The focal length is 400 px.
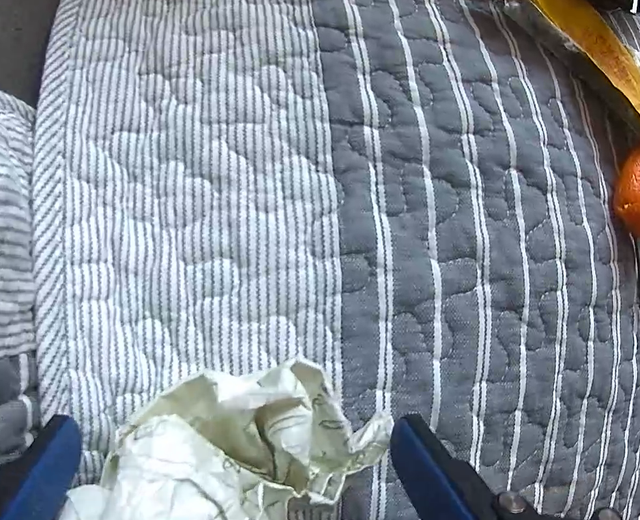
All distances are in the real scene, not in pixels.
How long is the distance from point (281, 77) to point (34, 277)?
4.70 inches

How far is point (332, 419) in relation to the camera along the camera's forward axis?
0.379 feet

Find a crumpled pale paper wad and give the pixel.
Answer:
(232, 468)

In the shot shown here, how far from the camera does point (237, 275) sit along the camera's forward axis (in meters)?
0.141

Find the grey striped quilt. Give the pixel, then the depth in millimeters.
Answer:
[447,266], 151 millimeters

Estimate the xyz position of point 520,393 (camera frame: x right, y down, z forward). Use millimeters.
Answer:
(88, 52, 149)

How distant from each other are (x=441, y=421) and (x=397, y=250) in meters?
0.068

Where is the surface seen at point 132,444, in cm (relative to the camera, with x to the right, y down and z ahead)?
(-5.7, 5.7, 10.5)

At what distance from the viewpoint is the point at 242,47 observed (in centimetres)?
15.0

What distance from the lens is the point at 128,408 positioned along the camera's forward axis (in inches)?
4.82

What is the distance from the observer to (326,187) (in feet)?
0.488

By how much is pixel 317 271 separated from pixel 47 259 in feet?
0.305

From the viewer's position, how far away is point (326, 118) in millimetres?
151

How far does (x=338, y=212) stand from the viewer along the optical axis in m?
0.151

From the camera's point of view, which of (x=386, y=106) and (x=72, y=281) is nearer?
(x=72, y=281)

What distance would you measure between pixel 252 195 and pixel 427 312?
0.254ft

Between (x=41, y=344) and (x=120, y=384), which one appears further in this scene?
(x=120, y=384)

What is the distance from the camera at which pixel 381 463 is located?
0.139 metres

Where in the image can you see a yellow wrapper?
(597, 45)

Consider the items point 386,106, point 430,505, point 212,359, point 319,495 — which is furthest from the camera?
point 386,106
